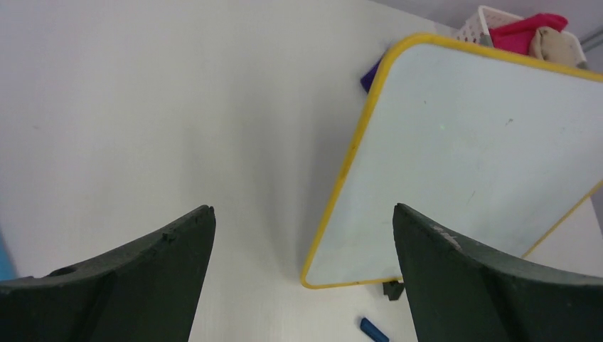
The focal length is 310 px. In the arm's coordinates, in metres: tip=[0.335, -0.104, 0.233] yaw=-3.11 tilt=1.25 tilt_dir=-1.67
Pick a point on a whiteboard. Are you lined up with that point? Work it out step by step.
Whiteboard: pixel (476, 149)
Where the gripper would land if lowered vertically: (232, 252)
Error right in the picture ≈ 0.169 m
Error up in the picture ≈ 0.073 m
Picture right, in the arm's axes = (cos(yaw), sin(yaw)) = (cos(-3.11), sin(-3.11)) = (-1.000, -0.032)
Picture up, in the arm's axes = (-sin(yaw), cos(yaw)) = (0.032, -1.000)
Move = error right × picture right + error up × picture up = 0.169 × (-1.000, -0.032) + 0.073 × (0.032, -1.000) = (-0.167, -0.078) m
New position = tip + move = (0.335, -0.104) + (-0.167, -0.078) = (0.168, -0.182) m
Length of the move = √((-0.167)² + (-0.078)²) = 0.184 m
Lined up (within 0.02 m)? 0.184 ≥ 0.02, so no
